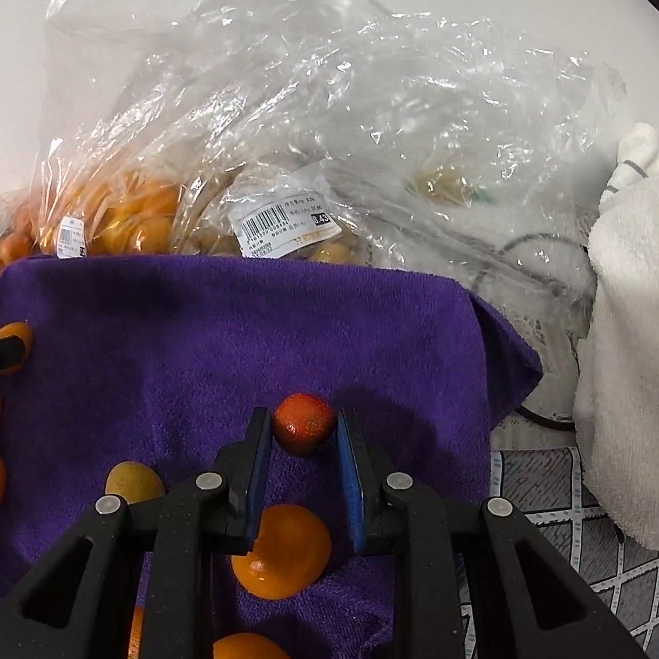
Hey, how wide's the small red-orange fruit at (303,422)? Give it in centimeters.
2.2 cm wide.
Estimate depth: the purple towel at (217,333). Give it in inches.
Roughly 6.4 in from the viewpoint.
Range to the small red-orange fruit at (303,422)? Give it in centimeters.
Roughly 10.9 cm from the viewpoint.
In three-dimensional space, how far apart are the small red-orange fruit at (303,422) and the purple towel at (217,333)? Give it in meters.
Estimated: 0.074 m.
